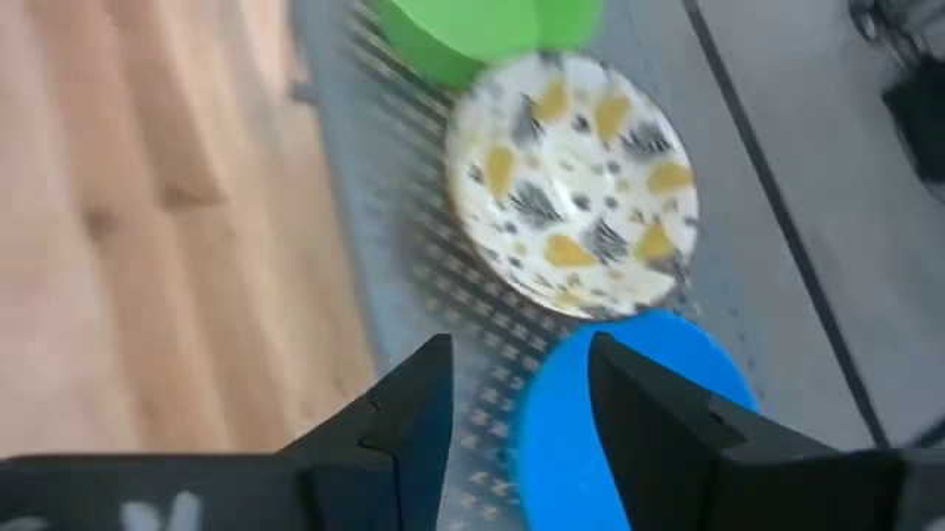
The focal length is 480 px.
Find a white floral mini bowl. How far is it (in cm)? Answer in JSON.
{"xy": [572, 183], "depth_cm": 24.0}
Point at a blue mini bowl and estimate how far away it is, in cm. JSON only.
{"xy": [588, 493], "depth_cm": 20.4}
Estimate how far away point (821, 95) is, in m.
1.943
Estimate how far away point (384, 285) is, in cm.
21.0
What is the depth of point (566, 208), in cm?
23.9
